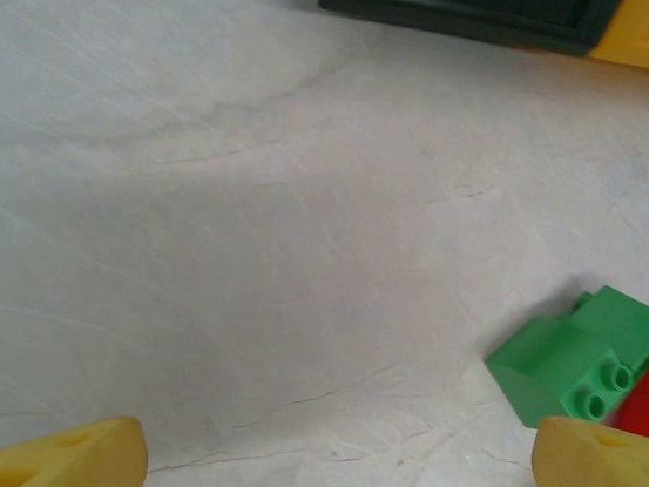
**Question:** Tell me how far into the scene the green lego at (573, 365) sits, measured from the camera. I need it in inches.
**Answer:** 6.4 inches

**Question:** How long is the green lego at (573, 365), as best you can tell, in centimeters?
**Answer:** 6.8 centimeters

